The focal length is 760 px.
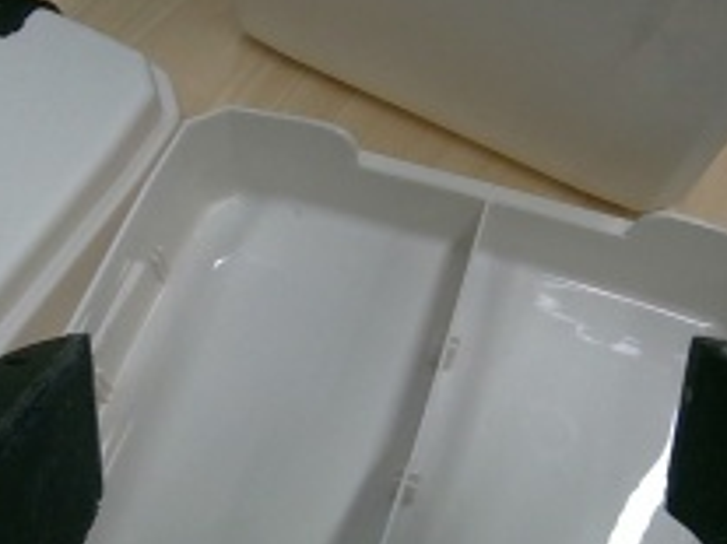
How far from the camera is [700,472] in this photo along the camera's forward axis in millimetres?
96

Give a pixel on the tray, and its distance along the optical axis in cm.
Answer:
[314, 486], 18.6 cm

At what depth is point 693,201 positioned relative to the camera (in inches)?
9.58

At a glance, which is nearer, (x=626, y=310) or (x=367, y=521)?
(x=367, y=521)

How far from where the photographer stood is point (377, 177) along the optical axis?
21.3cm

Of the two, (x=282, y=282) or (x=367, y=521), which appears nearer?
(x=367, y=521)

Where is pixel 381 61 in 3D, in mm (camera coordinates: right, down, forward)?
(5, -63, 235)

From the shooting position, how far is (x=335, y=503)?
184 millimetres

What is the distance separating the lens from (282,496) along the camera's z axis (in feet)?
0.605

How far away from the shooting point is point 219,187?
8.94 inches

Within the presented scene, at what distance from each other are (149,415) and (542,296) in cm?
11.4

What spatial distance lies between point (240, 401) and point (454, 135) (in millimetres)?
111

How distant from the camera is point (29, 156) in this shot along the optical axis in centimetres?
20.1

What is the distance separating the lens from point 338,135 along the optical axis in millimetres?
205

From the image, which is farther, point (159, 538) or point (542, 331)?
point (542, 331)

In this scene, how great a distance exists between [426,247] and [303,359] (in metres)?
0.051

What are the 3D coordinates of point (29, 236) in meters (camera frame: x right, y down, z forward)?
(-0.084, -0.009, 0.188)

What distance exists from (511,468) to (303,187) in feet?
0.322
